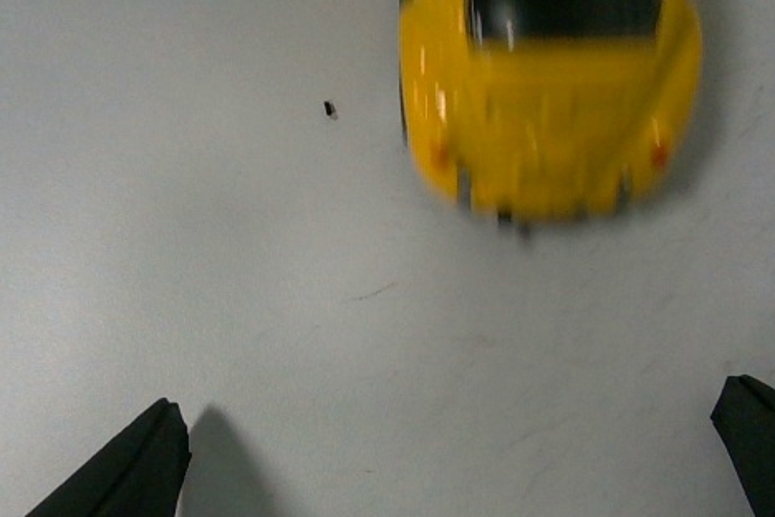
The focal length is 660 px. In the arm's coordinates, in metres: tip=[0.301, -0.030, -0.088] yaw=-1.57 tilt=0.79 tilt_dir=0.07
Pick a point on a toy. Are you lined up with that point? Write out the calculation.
Toy: at (552, 25)
Where the gripper would land if it went straight down: (421, 414)
Gap right in the picture ≈ 0.017 m
Gap up in the picture ≈ 0.049 m
Picture right, in the arm's axes = (cos(yaw), sin(yaw)) = (cos(-1.57), sin(-1.57)) = (0.001, -1.000)
Picture up, in the arm's axes = (-sin(yaw), cos(yaw)) = (1.000, 0.001)
Move = gap right · picture right + gap up · picture up = 0.017 · (0.001, -1.000) + 0.049 · (1.000, 0.001) = (0.049, -0.017) m
Goal = tip + move = (0.301, -0.030) + (0.049, -0.017) = (0.350, -0.047) m
Length of the move = √(0.049² + (-0.017)²) = 0.052 m
Lined up (within 0.02 m)? 0.052 ≥ 0.02, so no
